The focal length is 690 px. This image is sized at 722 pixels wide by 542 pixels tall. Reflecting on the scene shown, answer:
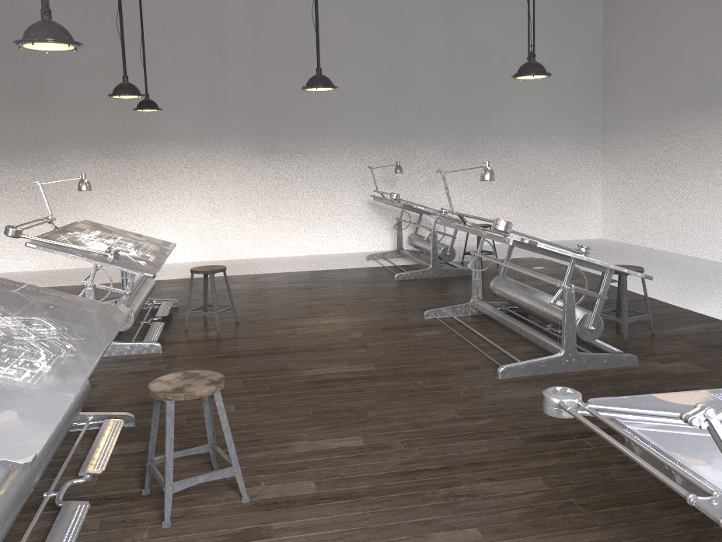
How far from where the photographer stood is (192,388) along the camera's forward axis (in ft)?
9.28

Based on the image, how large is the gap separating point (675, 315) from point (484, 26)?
620 cm

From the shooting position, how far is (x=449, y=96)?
34.6 ft

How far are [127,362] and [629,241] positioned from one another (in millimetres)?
8098

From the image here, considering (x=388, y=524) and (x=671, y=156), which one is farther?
(x=671, y=156)

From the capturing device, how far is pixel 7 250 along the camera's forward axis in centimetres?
970

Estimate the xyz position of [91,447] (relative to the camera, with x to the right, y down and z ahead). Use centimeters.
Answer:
(-131, 85, 337)

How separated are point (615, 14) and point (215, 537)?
1026 cm

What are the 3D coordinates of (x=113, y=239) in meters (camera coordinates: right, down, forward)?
(-2.20, -0.28, 6.13)

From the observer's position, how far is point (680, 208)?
9.30 meters

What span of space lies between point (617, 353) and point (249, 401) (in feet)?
7.98

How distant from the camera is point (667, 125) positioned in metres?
9.44

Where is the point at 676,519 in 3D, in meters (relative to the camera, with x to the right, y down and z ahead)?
(1.22, 0.96, 2.70)

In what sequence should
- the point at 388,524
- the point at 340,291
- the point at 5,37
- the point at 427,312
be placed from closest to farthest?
the point at 388,524 → the point at 427,312 → the point at 340,291 → the point at 5,37

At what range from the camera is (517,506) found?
2837mm

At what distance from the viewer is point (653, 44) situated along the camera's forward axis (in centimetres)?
959

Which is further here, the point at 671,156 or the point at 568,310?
the point at 671,156

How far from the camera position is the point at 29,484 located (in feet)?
8.44

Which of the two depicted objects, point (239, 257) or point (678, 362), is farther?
point (239, 257)

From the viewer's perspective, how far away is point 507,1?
34.4ft

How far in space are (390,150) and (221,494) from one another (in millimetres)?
8062

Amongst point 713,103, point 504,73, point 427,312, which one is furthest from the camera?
point 504,73

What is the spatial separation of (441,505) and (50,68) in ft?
29.2
